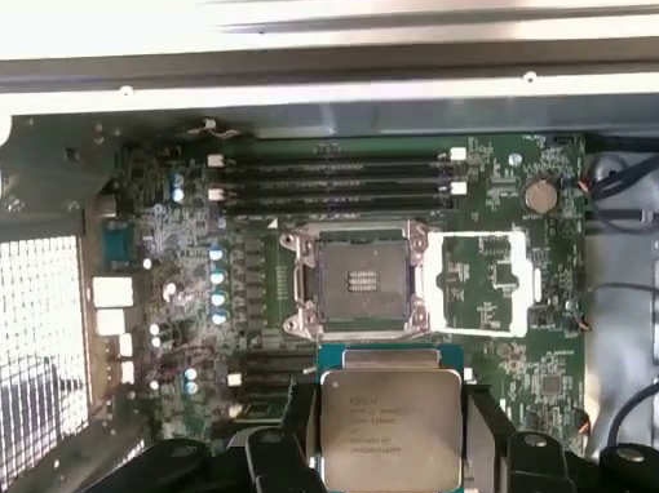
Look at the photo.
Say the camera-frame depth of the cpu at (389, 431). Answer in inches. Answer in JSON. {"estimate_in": 6.1}
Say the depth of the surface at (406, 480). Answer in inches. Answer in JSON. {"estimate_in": 6.1}
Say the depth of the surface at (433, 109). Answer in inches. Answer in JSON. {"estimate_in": 9.8}
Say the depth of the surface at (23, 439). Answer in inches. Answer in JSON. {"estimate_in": 9.7}
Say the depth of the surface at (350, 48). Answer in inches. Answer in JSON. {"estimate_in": 6.8}
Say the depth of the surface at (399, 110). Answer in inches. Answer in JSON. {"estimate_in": 9.7}
